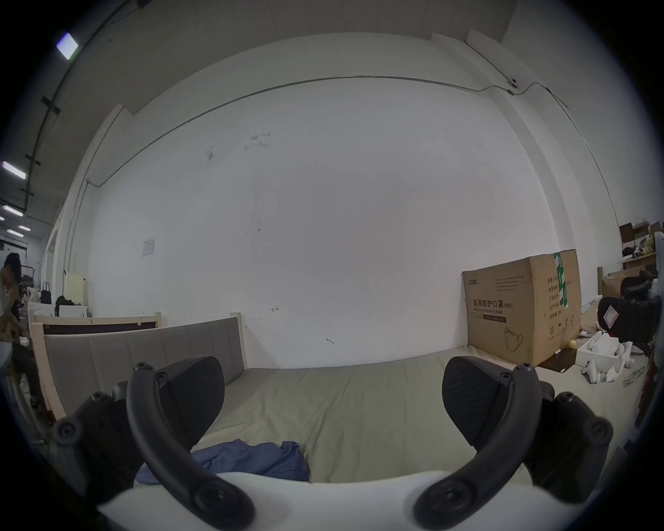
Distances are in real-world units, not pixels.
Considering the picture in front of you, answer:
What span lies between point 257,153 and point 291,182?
0.468 meters

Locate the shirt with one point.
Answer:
(250, 461)

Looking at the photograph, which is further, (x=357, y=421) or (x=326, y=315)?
(x=326, y=315)

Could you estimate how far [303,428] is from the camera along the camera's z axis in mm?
500

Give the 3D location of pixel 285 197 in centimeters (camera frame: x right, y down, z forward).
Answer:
(-32.6, -48.2, 130.0)

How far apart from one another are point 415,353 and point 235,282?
127.1cm

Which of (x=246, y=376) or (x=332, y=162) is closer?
(x=246, y=376)

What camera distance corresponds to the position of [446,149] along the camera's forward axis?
4.134 feet

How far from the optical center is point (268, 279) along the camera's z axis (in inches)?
48.38

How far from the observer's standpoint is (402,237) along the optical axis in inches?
47.28

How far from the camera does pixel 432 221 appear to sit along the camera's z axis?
119.7 cm

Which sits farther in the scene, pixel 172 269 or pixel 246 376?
pixel 172 269

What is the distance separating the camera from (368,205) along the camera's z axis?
1.247 m

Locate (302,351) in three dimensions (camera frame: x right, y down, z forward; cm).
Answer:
(-18.7, 53.3, 114.9)

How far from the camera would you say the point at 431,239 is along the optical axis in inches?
46.61

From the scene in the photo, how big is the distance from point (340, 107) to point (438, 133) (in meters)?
0.895

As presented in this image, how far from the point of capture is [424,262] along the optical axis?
1171 mm

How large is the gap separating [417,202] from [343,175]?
1.810 feet
